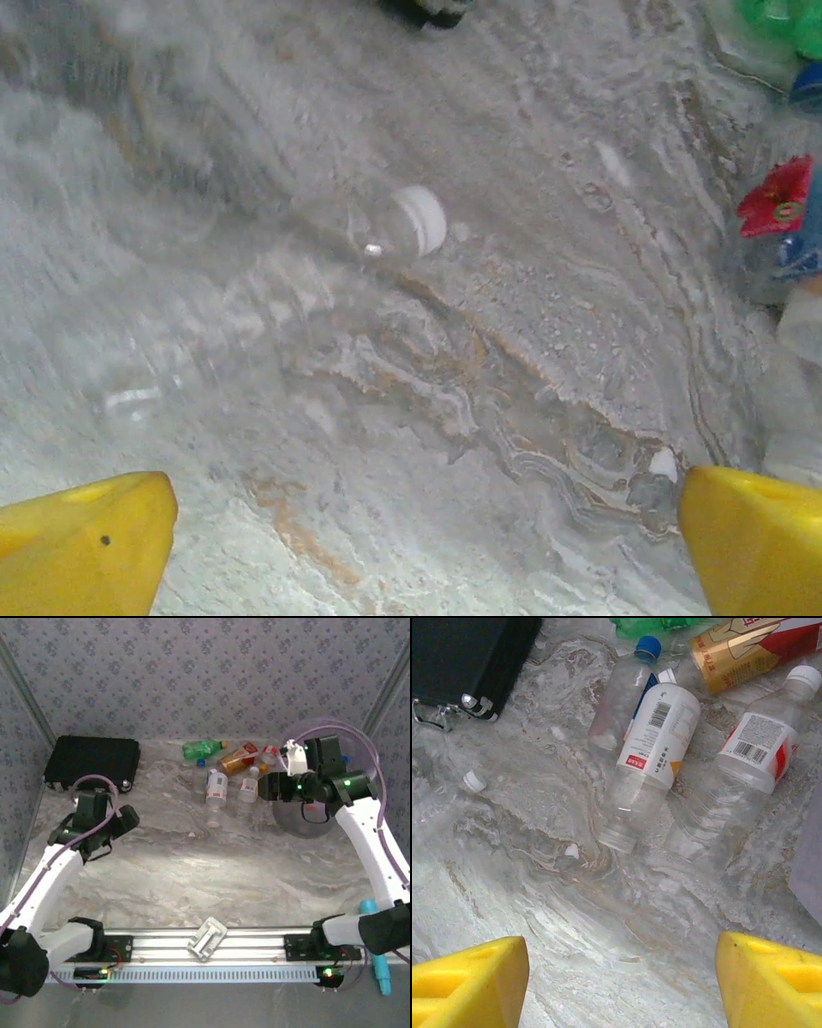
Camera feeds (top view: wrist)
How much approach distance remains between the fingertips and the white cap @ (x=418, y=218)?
approximately 18.1 centimetres

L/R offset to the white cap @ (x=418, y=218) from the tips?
left: 0.3 centimetres

